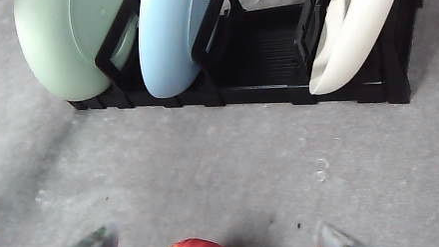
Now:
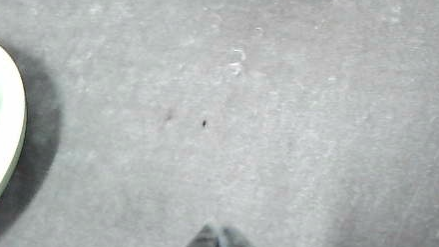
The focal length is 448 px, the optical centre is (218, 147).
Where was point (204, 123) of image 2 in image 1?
[298, 225]
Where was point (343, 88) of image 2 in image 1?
[413, 191]
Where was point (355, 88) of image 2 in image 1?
[424, 191]
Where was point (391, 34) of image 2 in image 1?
out of view
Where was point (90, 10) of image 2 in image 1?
[207, 132]
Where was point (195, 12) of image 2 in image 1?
[286, 127]
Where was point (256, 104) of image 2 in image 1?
[340, 208]
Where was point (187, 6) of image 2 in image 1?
[279, 123]
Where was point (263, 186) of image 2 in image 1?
out of view
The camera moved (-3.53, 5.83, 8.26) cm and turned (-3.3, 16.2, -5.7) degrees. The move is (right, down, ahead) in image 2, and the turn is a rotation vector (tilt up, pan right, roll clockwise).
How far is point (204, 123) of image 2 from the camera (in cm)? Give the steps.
Match in image 1: (298, 225)
Lens distortion: small
With the camera's turn undone = (298, 225) rotated by (3.3, -16.2, 5.7) degrees = (164, 199)
Shift in y = 199 - 123 = 76 px
Pixels from centre = 199 - 147 = 52 px
Depth = (focal length × move down - pixels from centre × move ahead) / shift = (448 × 5.83 - 52 × 8.26) / 76 = (2611.84 - 429.52) / 76 = 2182.32 / 76 = 28.7 cm
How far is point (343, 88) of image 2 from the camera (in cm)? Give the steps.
Match in image 1: (413, 191)
Lens distortion: small
With the camera's turn undone = (413, 191) rotated by (3.3, -16.2, 5.7) degrees = (272, 174)
Shift in y = 174 - 88 = 86 px
Pixels from centre = 174 - 147 = 27 px
Depth = (focal length × move down - pixels from centre × move ahead) / shift = (448 × 5.83 - 27 × 8.26) / 86 = (2611.84 - 223.02) / 86 = 2388.82 / 86 = 27.8 cm
